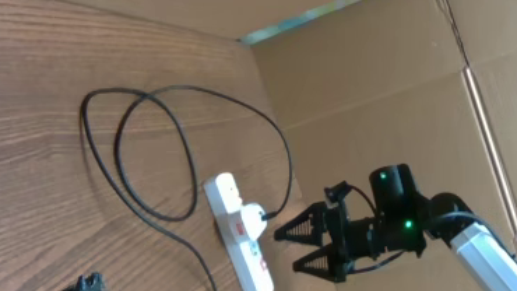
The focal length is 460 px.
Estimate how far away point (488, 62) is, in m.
0.957
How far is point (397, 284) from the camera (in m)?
1.061
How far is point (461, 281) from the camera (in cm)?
102.6
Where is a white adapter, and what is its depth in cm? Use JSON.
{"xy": [241, 221], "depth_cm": 65.9}
